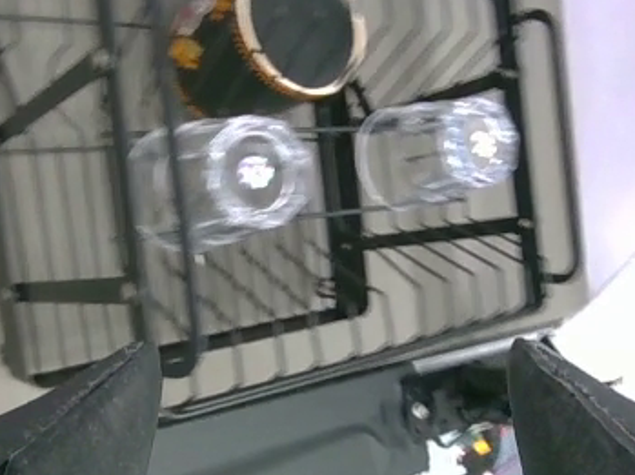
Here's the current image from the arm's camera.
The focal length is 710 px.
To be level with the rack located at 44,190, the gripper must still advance 27.2cm.
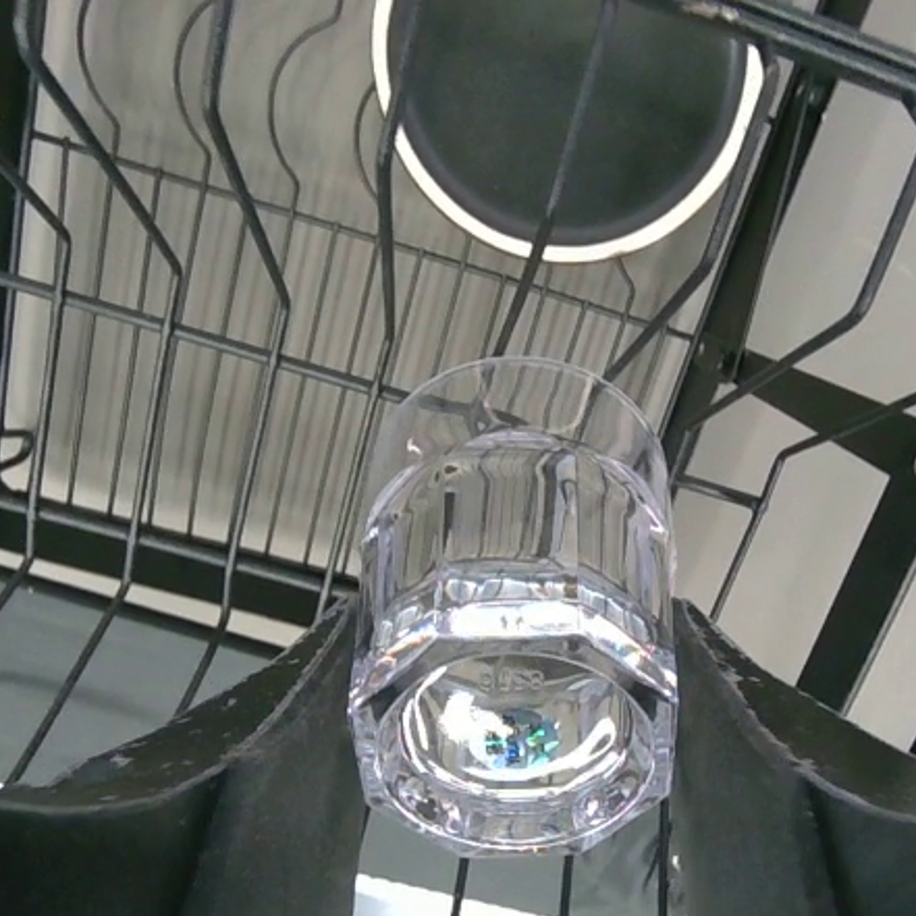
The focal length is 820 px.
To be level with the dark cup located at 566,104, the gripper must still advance 13.9cm.
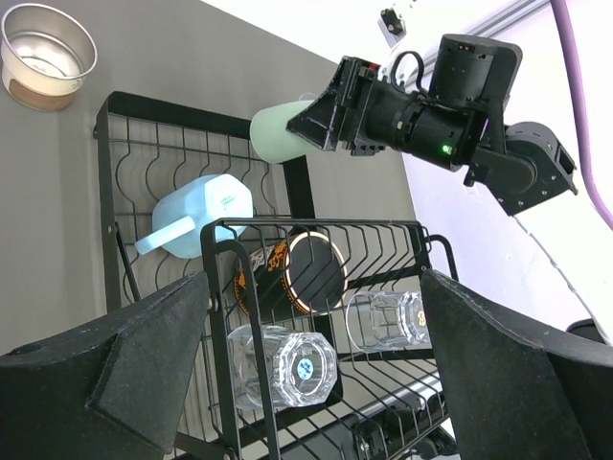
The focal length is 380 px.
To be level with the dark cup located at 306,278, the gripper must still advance 15.8cm.
